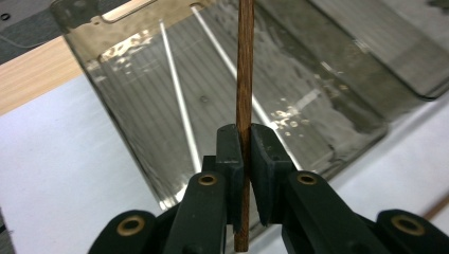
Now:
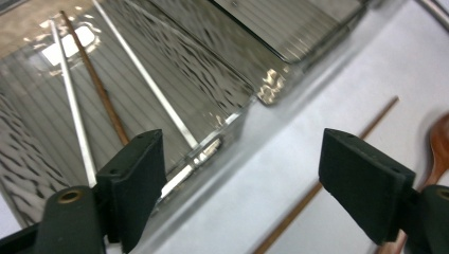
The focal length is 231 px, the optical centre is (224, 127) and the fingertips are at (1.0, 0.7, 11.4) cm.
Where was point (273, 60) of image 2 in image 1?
[402, 96]
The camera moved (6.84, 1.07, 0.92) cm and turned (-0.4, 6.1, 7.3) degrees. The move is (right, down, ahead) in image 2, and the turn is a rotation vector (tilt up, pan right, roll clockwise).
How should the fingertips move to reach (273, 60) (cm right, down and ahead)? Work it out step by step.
Same point in image 1: (402, 96)
Lens distortion: small
Without the rotation = (402, 96) rotated by (0.4, -6.1, -7.3) degrees = (361, 77)
Parallax in x = 361 - 273 = 88 px
Pixels from centre = 361 - 224 = 137 px
Depth = (focal length * move right - pixels from centre * move ahead) / parallax = (231 * 6.84 - 137 * 0.92) / 88 = (1580.04 - 126.04) / 88 = 1454 / 88 = 16.5 cm
Right of the camera = (x - centre x) * depth / focal length = (273 - 224) * 16.5 / 231 = 3.5 cm
Down from the camera = (y - centre y) * depth / focal length = (60 - 127) * 16.5 / 231 = -4.8 cm
Offset = (right, down, depth) - fingertips = (3.5, -4.8, 16.5) - (1.0, 0.7, 11.4) = (2.5, -5.5, 5.1) cm
Between the fingers? no
